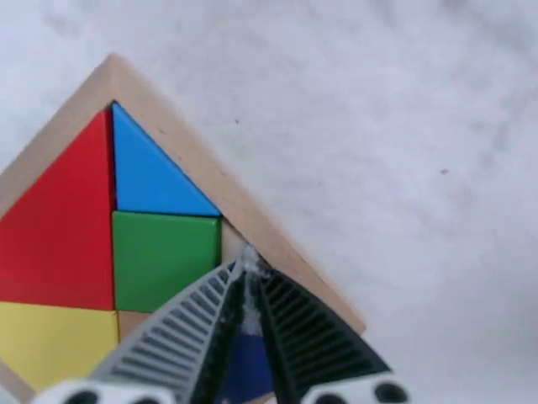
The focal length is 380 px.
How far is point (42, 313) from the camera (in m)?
0.134
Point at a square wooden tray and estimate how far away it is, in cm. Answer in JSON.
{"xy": [169, 134], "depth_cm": 11.8}
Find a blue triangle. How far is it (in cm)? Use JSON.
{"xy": [152, 180], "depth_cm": 12.0}
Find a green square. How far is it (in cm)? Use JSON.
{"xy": [164, 262], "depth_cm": 12.5}
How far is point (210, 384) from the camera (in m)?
0.086
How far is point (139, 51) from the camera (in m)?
0.121
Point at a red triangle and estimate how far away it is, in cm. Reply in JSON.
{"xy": [59, 228], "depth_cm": 12.7}
